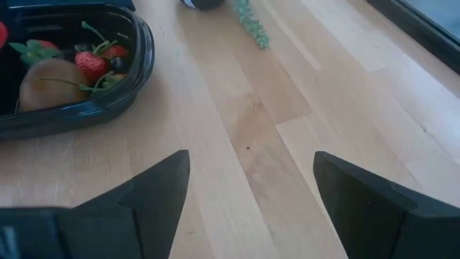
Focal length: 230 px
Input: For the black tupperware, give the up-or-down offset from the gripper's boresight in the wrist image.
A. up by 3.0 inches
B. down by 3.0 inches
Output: A
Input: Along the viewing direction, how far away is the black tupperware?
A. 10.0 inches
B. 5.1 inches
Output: A
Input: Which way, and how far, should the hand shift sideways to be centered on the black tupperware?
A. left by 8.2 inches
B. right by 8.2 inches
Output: A
